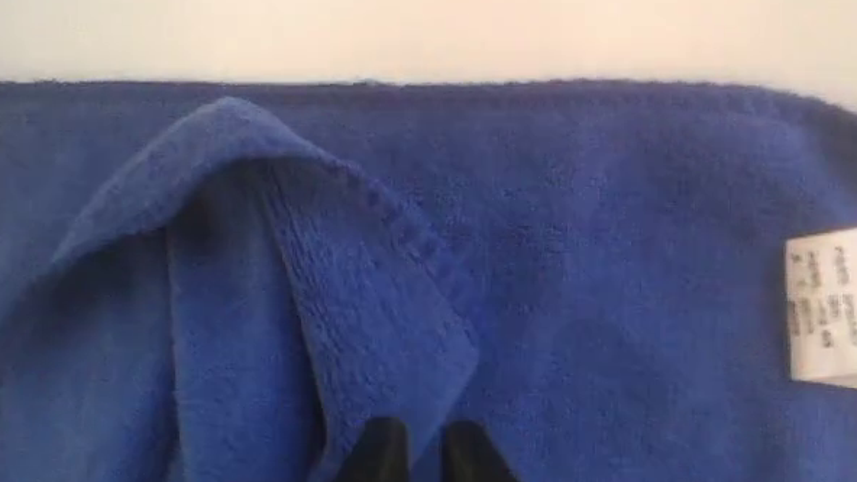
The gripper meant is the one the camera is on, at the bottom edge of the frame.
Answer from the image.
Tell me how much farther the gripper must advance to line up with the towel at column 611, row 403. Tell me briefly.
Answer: Close to 2.0 centimetres.
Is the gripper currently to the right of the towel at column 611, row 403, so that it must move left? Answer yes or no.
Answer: no
